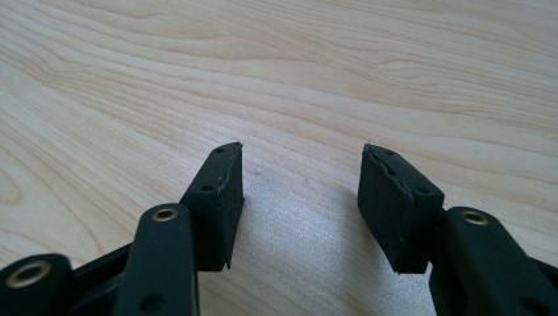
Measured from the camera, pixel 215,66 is one hundred fifty-six millimetres away.
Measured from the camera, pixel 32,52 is one hundred sixty-two millimetres away.
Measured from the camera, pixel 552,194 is one hundred twelve millimetres away.
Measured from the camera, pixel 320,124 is one hundred thirty-two millimetres away.
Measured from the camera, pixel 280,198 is one hundred ten millimetres away.
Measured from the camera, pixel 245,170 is one hundred eighteen millimetres away.
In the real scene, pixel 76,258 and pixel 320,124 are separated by one hundred seven millimetres, point to point.
